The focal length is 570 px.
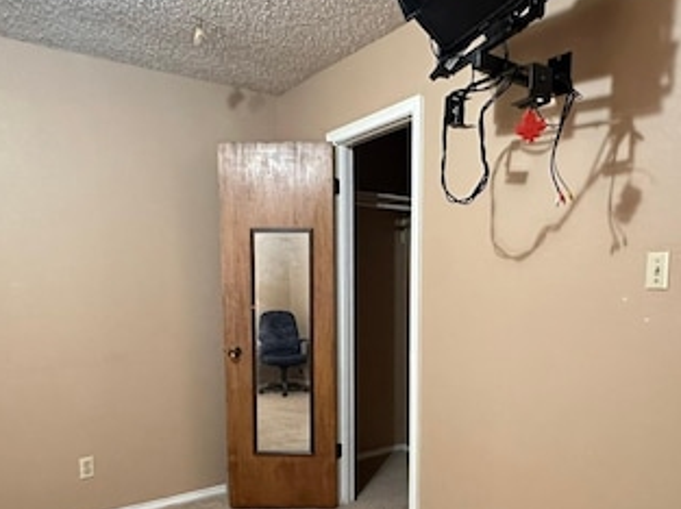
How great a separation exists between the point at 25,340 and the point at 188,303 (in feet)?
2.87

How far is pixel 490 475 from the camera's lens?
7.50 feet

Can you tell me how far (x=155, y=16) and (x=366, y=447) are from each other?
10.3 feet

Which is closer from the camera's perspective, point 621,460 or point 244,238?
point 621,460

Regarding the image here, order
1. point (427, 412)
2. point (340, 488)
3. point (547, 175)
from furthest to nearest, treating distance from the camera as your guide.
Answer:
point (340, 488), point (427, 412), point (547, 175)

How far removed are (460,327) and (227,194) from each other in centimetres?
154

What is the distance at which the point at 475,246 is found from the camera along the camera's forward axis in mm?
2458

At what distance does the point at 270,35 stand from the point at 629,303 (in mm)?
2079

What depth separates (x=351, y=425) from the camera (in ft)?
10.9

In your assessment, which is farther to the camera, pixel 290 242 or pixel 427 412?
pixel 290 242

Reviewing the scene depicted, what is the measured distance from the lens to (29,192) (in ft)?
9.87

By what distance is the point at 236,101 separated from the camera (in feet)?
12.2

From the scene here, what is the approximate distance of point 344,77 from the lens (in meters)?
3.27

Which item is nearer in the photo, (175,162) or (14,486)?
(14,486)

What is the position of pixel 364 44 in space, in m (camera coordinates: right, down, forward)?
(0.13, -1.01, 3.10)

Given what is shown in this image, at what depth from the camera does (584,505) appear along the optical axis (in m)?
1.91

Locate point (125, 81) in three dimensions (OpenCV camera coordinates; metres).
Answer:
(-1.15, -0.89, 3.33)

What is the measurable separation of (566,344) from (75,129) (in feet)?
8.64

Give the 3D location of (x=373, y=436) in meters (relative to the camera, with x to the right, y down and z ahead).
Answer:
(0.26, 1.45, 4.33)

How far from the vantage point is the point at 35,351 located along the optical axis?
2965mm

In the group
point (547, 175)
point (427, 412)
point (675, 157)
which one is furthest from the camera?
point (427, 412)

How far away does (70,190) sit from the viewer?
3.12 metres

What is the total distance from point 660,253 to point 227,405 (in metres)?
2.37
